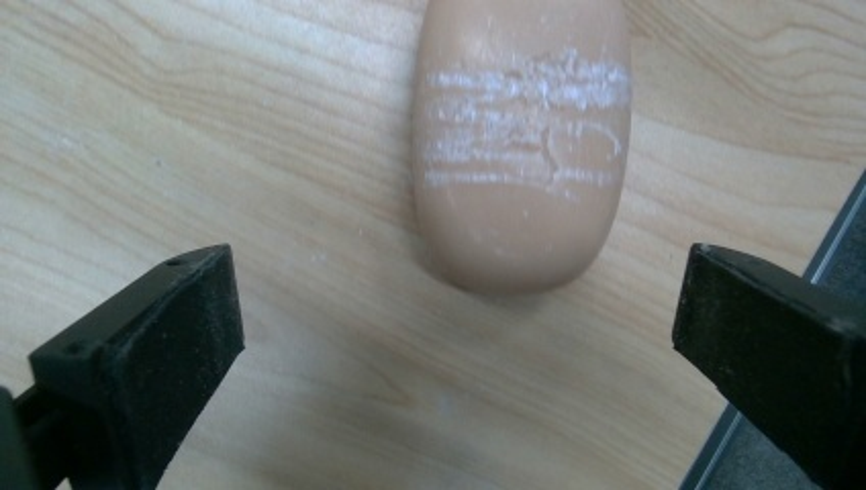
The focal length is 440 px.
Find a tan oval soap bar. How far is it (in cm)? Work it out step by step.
Pixel: (521, 111)
Endpoints: (413, 147), (626, 147)
Size in pixels = 626 − 413 = 213 px
True size ≈ 5.2 cm
Depth = focal length × true size / size in pixels = 440 × 5.2 / 213 = 10.7 cm
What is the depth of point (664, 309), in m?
0.141
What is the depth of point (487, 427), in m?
0.142
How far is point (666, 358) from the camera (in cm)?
14.3
